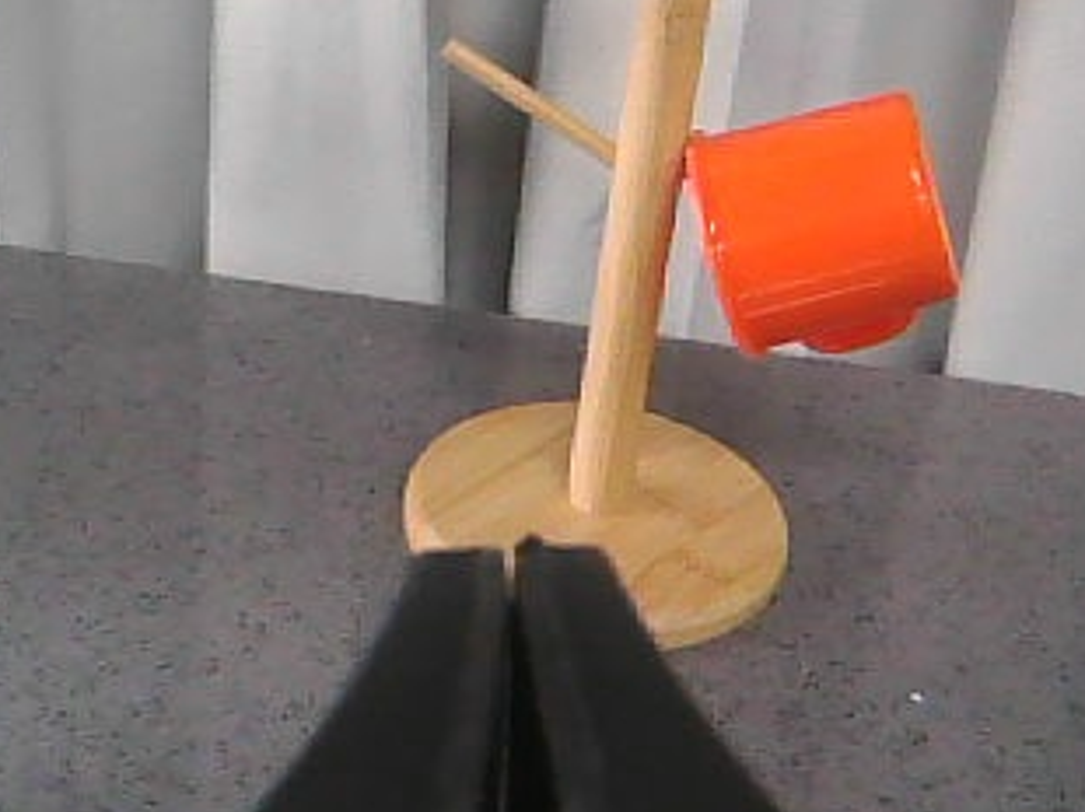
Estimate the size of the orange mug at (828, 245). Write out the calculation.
Actual span: about 7.3 cm
Endpoints: (796, 116), (854, 347)
Span in the image = sqrt((854 - 796)^2 + (347 - 116)^2) = 238 px
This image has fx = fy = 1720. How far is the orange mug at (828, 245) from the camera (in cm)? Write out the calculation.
Depth = focal length * actual span / span in the image = 1720 * 7.3 / 238 = 52.8 cm
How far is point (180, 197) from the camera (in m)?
0.738
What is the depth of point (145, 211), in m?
0.742
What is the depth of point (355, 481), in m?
0.601
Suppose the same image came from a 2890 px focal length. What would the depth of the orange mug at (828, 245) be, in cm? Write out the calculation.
Depth = focal length * actual span / span in the image = 2890 * 7.3 / 238 = 88.6 cm
